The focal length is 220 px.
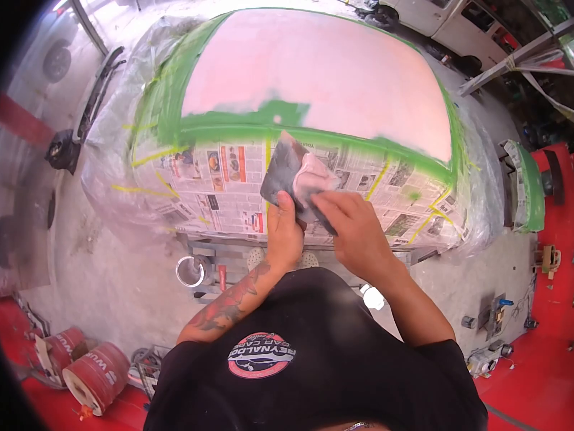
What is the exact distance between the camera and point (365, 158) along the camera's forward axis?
81.2 centimetres

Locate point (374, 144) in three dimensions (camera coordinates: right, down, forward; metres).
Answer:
(0.346, -0.291, 0.809)

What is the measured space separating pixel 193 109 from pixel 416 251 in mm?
1763

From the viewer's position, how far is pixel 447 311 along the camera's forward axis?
6.405 feet

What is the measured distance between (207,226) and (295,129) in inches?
29.12

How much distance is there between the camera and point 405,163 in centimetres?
82.8

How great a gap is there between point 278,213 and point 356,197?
0.361 ft

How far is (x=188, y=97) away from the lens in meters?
0.786

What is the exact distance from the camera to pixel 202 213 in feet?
3.621

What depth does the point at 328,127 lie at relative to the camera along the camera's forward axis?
79.9 cm

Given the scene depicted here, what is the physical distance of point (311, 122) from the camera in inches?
31.23

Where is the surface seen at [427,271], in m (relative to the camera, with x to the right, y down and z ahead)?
(1.646, 0.665, 2.168)

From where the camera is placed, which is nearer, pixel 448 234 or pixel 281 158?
pixel 281 158

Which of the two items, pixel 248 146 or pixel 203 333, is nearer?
pixel 203 333

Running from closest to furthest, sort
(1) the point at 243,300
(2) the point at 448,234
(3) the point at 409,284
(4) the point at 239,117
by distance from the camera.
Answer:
(3) the point at 409,284 < (1) the point at 243,300 < (4) the point at 239,117 < (2) the point at 448,234

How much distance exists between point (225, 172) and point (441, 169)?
0.997m

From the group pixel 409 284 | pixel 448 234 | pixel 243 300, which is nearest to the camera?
pixel 409 284

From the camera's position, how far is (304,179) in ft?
1.050

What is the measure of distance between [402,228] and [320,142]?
0.778 meters

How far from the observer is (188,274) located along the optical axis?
1.251 meters

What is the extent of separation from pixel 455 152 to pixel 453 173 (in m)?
0.150

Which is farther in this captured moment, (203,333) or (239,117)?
(239,117)

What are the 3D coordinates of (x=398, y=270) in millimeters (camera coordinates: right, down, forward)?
(152, 76, 271)
